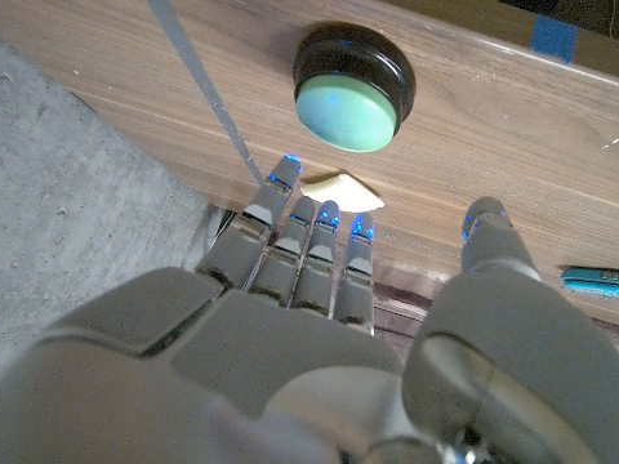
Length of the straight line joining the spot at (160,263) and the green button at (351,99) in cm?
The spot at (160,263) and the green button at (351,99) are 70.0 cm apart.
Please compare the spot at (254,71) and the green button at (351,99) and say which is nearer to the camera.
Depth-wise, of the spot at (254,71) and the green button at (351,99), the nearer is the green button at (351,99).
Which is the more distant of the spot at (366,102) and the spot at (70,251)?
Between the spot at (366,102) and the spot at (70,251), the more distant from the lens is the spot at (70,251).
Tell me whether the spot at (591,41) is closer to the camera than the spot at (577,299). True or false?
True.
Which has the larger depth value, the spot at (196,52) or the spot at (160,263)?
Out of the spot at (196,52) and the spot at (160,263), the one further from the camera is the spot at (160,263).
